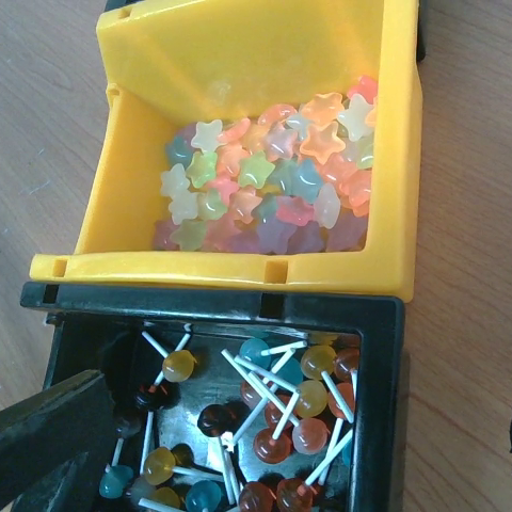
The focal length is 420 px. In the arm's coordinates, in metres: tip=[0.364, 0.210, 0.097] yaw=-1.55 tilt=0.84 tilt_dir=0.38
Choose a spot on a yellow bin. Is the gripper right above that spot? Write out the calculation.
Yellow bin: at (186, 61)
Going straight down, the gripper lands at: (393, 399)
Error right in the image ~ -0.076 m
Error up in the image ~ 0.147 m
Image right, in the arm's axes = (cos(yaw), sin(yaw)) = (cos(-1.55), sin(-1.55)) = (0.021, -1.000)
Image up, in the arm's axes = (-sin(yaw), cos(yaw)) = (1.000, 0.021)
Move = error right * image right + error up * image up = -0.076 * (0.021, -1.000) + 0.147 * (1.000, 0.021) = (0.145, 0.079) m
Target = tip + move = (0.364, 0.210) + (0.145, 0.079) = (0.509, 0.289) m
Distance to move = sqrt(0.145**2 + 0.079**2) = 0.165 m
Lined up (within 0.02 m)? 0.165 >= 0.02, so no
